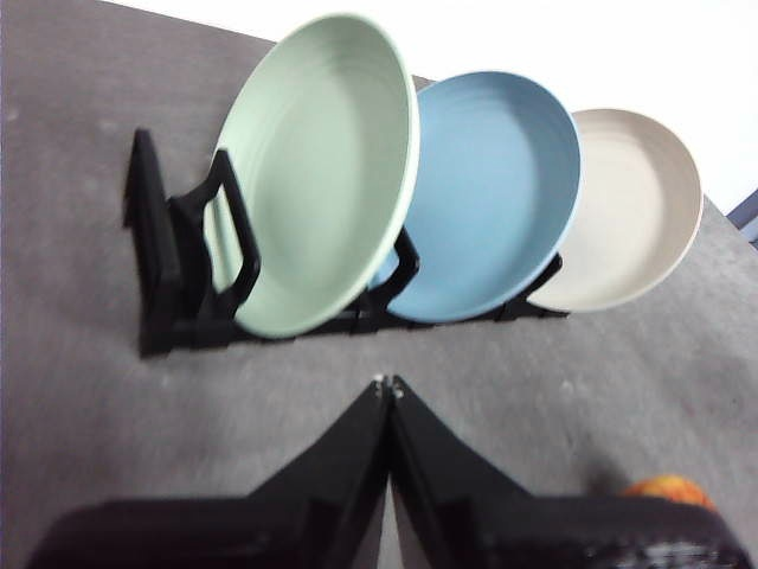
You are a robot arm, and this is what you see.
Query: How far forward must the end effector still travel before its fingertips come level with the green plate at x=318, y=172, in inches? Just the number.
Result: 10.4
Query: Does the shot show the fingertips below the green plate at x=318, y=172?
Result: yes
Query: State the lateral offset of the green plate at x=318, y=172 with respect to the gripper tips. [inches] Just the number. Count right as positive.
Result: -1.9
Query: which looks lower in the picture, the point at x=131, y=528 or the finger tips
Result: the point at x=131, y=528
